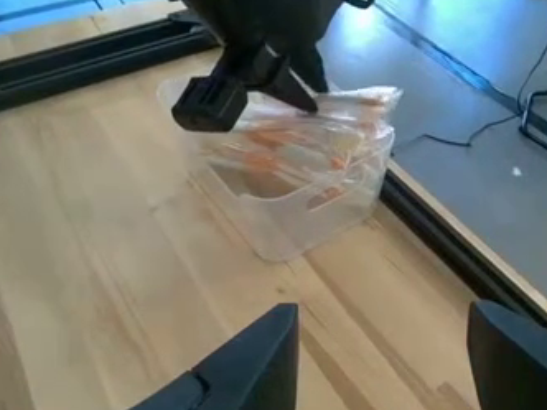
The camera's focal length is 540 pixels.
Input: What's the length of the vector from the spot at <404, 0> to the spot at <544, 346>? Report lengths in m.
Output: I get 2.926m.
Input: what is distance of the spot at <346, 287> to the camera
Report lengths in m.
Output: I'd say 0.428m.
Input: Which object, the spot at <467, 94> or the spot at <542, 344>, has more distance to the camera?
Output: The more distant is the spot at <467, 94>.
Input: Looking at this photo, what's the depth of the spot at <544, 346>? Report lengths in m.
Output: Approximately 0.076m.
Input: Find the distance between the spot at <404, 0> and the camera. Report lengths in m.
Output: 2.723m.
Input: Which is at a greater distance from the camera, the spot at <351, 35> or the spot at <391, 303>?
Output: The spot at <351, 35> lies farther out.
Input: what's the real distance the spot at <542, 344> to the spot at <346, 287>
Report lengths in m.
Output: approx 0.354m
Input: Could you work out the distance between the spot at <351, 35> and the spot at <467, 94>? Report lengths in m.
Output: Approximately 0.665m.
